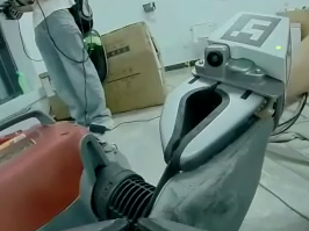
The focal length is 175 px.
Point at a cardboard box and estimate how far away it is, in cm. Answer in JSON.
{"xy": [135, 64], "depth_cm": 128.7}
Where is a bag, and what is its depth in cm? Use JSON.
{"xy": [224, 173], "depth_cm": 12.7}
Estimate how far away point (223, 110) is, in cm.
15.1
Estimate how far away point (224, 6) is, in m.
2.038
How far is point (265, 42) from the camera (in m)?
0.142
